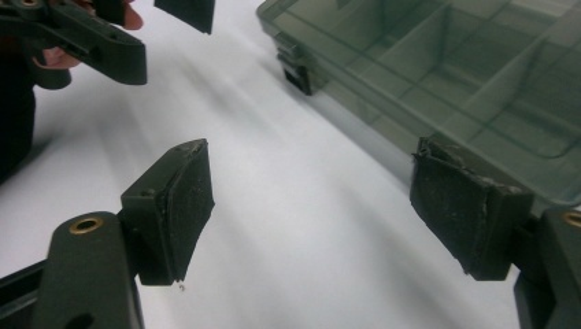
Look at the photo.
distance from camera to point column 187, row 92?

roughly 26.1cm

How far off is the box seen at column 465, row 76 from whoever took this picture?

roughly 17.9cm

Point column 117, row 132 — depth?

roughly 26.6cm

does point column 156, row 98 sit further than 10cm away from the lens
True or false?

true

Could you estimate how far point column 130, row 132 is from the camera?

roughly 26.0cm

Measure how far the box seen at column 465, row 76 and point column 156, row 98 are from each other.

roughly 24.6cm

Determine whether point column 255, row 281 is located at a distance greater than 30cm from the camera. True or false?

false

